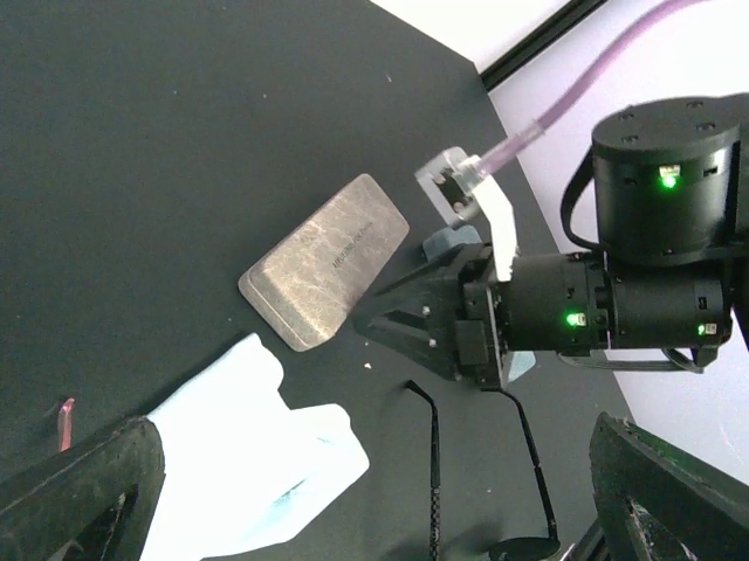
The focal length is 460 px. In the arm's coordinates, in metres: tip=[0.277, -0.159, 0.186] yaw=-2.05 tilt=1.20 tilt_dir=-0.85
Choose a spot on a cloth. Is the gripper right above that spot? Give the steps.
Cloth: at (255, 466)
Spot straight below the gripper: (112, 521)
Gap right in the image ≈ 0.063 m
Gap up in the image ≈ 0.033 m
Image right, in the arm's axes = (cos(yaw), sin(yaw)) = (cos(-2.05), sin(-2.05)) = (-0.461, -0.887)
Image up, in the arm's axes = (-sin(yaw), cos(yaw)) = (0.887, -0.461)
Move = gap right × image right + gap up × image up = 0.063 × (-0.461, -0.887) + 0.033 × (0.887, -0.461) = (0.000, -0.071) m
Target = tip + move = (0.277, -0.159) + (0.000, -0.071) = (0.277, -0.230) m
Distance to move = √(0.000² + (-0.071)²) = 0.071 m
Lined up (within 0.02 m)? 0.071 ≥ 0.02, so no
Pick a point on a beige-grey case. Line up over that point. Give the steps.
Beige-grey case: at (313, 277)
Spot straight below the gripper: (112, 521)
Gap right in the image ≈ 0.068 m
Gap up in the image ≈ 0.147 m
Image right, in the arm's axes = (cos(yaw), sin(yaw)) = (cos(-2.05), sin(-2.05)) = (-0.461, -0.887)
Image up, in the arm's axes = (-sin(yaw), cos(yaw)) = (0.887, -0.461)
Move = gap right × image right + gap up × image up = 0.068 × (-0.461, -0.887) + 0.147 × (0.887, -0.461) = (0.099, -0.128) m
Target = tip + move = (0.277, -0.159) + (0.099, -0.128) = (0.376, -0.287) m
Distance to move = √(0.099² + (-0.128)²) = 0.162 m
Lined up before moving (within 0.02 m)? 0.162 ≥ 0.02, so no
